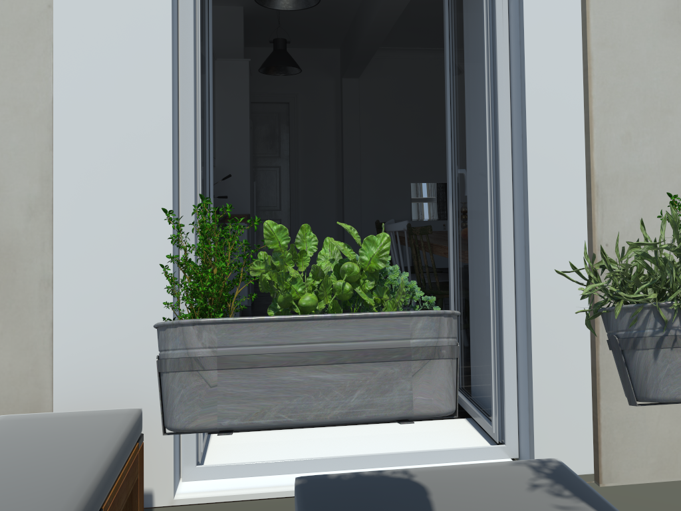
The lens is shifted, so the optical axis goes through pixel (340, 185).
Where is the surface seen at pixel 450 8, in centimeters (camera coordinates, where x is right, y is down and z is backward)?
(125, -201, -665)

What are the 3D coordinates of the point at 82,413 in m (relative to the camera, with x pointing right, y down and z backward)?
(-0.72, 0.64, -1.64)

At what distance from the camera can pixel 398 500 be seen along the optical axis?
113cm

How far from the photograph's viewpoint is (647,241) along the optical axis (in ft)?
3.65

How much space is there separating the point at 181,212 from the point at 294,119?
6005 millimetres

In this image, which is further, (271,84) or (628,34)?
(271,84)

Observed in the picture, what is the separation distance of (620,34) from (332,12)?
4.85m

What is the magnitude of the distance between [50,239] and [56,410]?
54cm

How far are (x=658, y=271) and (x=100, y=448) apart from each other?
128cm

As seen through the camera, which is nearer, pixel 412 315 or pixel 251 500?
pixel 412 315

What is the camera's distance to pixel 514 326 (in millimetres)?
2148

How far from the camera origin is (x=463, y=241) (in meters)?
11.4

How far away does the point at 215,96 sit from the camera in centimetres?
561

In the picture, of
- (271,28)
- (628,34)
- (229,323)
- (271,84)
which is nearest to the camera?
(229,323)

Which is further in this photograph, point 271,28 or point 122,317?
point 271,28

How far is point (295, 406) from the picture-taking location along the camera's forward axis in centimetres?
85

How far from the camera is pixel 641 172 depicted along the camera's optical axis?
201 cm

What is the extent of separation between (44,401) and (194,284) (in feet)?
3.87

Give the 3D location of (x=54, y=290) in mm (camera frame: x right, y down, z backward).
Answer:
(-899, 329, -1840)

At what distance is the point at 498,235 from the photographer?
223cm

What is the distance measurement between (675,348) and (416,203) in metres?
7.18

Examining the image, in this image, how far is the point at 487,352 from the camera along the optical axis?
38.8ft

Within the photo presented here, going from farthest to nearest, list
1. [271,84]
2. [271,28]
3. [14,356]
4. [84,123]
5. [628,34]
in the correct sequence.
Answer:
1. [271,84]
2. [271,28]
3. [628,34]
4. [84,123]
5. [14,356]
